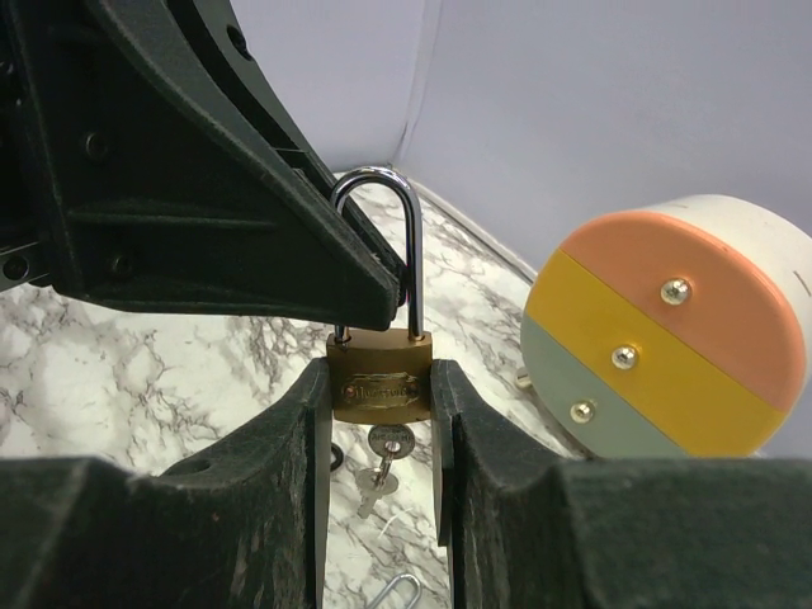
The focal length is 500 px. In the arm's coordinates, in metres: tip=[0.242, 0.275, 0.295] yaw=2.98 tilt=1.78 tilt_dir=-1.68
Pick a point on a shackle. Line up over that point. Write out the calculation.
Shackle: at (412, 284)
Where the gripper would land: (385, 368)
Error right in the picture ≈ 0.001 m
Error up in the picture ≈ 0.004 m
Picture right, in the arm's axes = (cos(yaw), sin(yaw)) = (cos(2.98), sin(2.98)) = (-0.987, 0.161)
Picture up, in the arm's axes = (-sin(yaw), cos(yaw)) = (-0.161, -0.987)
Move = error right · picture right + error up · picture up = 0.001 · (-0.987, 0.161) + 0.004 · (-0.161, -0.987) = (-0.002, -0.004) m
Target = tip + move = (0.242, 0.275) + (-0.002, -0.004) = (0.240, 0.271) m
Distance to move = √((-0.002)² + (-0.004)²) = 0.004 m
Lined up before the move (within 0.02 m)? 0.004 < 0.02, so yes
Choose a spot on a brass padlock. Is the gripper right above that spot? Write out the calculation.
Brass padlock: at (378, 368)
Where the gripper would land: (385, 368)
Error right in the picture ≈ -0.003 m
Error up in the picture ≈ -0.007 m
Picture right, in the arm's axes = (cos(yaw), sin(yaw)) = (cos(2.98), sin(2.98)) = (-0.987, 0.161)
Picture up, in the arm's axes = (-sin(yaw), cos(yaw)) = (-0.161, -0.987)
Move = error right · picture right + error up · picture up = -0.003 · (-0.987, 0.161) + (-0.007) · (-0.161, -0.987) = (0.004, 0.006) m
Target = tip + move = (0.242, 0.275) + (0.004, 0.006) = (0.246, 0.281) m
Distance to move = √(0.004² + 0.006²) = 0.007 m
Lined up (within 0.02 m)? 0.007 < 0.02, so yes
